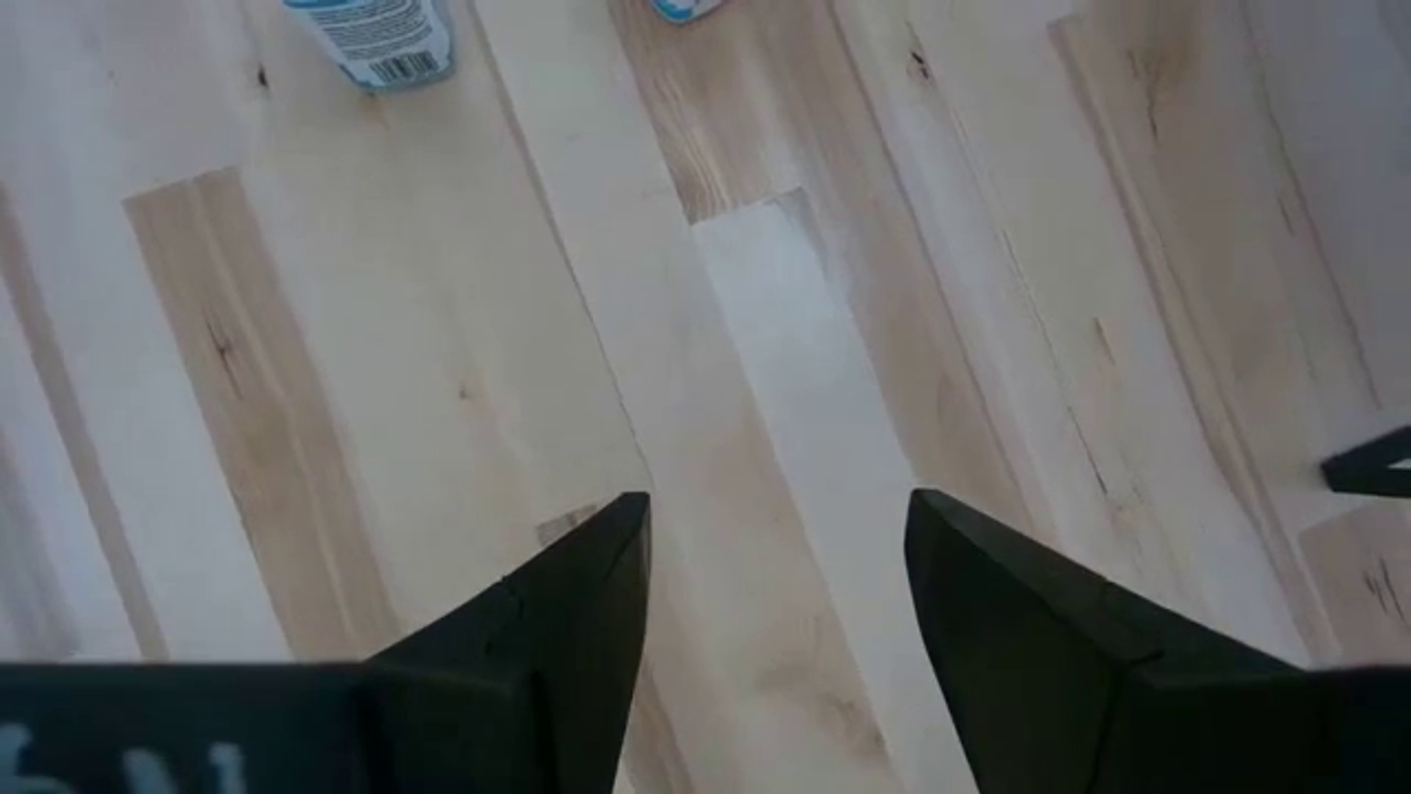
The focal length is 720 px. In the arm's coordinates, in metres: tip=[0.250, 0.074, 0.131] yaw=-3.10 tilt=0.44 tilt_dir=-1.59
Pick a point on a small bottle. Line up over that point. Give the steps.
Small bottle: pixel (384, 36)
Spot straight below the gripper: (733, 487)
Gap right in the image: about -0.108 m
Gap up in the image: about 0.136 m
Image right, in the arm's axes = (cos(yaw), sin(yaw)) = (cos(-3.10), sin(-3.10)) = (-0.999, -0.042)
Image up, in the arm's axes = (-sin(yaw), cos(yaw)) = (0.042, -0.999)
Move = gap right * image right + gap up * image up = -0.108 * (-0.999, -0.042) + 0.136 * (0.042, -0.999) = (0.114, -0.131) m
Target = tip + move = (0.250, 0.074) + (0.114, -0.131) = (0.364, -0.057) m
Length of the move = sqrt(0.114^2 + (-0.131)^2) = 0.174 m
Lined up already (within 0.02 m)? 0.174 >= 0.02, so no
